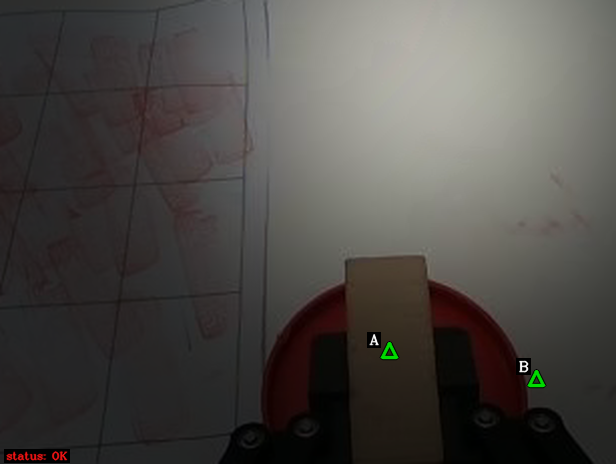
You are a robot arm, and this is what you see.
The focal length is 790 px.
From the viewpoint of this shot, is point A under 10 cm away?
No.
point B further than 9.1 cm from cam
Yes.
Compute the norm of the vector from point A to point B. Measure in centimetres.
6.3
